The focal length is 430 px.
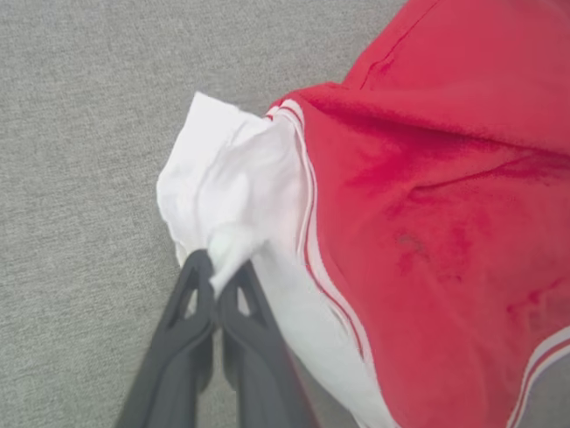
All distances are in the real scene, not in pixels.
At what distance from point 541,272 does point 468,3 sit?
0.182m

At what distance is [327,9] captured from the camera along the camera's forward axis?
0.277m

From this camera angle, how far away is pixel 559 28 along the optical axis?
0.991 feet

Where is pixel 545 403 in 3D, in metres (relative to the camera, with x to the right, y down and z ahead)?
(0.134, 0.097, 0.228)

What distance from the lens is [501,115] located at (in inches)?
9.46

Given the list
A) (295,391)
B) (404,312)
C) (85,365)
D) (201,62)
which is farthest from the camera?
(201,62)

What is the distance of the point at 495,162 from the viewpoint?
0.242 m

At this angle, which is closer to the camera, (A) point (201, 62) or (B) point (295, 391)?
(B) point (295, 391)

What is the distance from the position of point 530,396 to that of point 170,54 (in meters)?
0.259

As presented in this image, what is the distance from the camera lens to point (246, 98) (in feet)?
0.764

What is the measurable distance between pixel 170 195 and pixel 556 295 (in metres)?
0.207

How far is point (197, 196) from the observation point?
148 mm

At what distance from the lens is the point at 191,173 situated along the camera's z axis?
153mm

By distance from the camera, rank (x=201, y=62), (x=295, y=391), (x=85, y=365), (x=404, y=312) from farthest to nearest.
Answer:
(x=201, y=62)
(x=404, y=312)
(x=85, y=365)
(x=295, y=391)

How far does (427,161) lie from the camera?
0.234 m

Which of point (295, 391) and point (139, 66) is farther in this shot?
point (139, 66)

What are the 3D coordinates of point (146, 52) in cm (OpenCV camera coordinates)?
(-7.6, -8.9, 23.0)

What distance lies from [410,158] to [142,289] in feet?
0.495

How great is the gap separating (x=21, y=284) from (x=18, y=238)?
21 millimetres

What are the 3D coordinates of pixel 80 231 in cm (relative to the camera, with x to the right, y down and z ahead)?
(-9.2, 0.8, 18.3)

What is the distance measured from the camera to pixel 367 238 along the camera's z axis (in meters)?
0.214

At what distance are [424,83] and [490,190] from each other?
0.072m

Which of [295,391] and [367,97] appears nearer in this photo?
[295,391]
